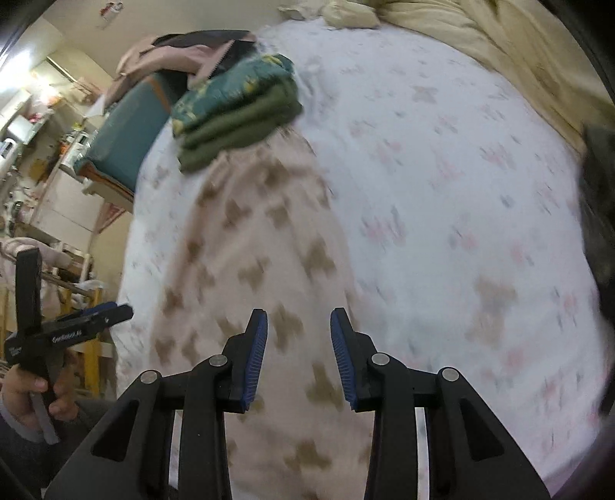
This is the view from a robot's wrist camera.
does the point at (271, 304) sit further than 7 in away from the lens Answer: yes
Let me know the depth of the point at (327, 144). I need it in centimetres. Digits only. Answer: 31.2
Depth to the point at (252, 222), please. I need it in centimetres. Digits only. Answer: 29.0
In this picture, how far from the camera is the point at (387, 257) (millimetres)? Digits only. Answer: 216
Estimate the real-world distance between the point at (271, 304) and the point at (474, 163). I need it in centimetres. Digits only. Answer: 28.4
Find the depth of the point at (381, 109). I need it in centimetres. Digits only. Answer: 28.9
